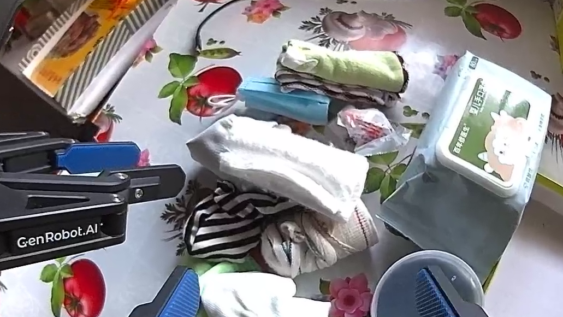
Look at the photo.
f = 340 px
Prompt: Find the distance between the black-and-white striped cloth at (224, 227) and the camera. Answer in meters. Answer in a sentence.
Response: The camera is separated from the black-and-white striped cloth at (224, 227) by 0.251 m.

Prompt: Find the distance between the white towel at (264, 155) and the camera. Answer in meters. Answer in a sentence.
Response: The camera is separated from the white towel at (264, 155) by 0.235 m.

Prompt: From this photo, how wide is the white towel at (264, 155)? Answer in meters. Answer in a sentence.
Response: The width across the white towel at (264, 155) works out to 0.048 m.

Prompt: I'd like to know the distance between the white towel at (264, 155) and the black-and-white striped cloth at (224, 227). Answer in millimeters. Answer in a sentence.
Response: Between the white towel at (264, 155) and the black-and-white striped cloth at (224, 227), the distance is 65 mm.

